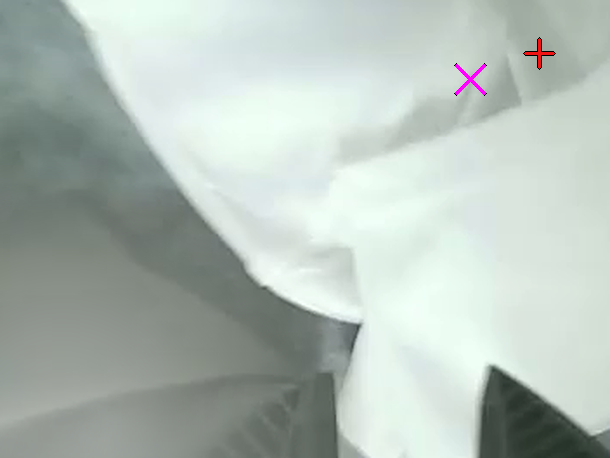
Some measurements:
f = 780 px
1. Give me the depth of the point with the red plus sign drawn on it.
20.2 centimetres
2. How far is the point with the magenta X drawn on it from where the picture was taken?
20.6 centimetres
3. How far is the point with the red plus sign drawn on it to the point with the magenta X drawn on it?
1.9 centimetres
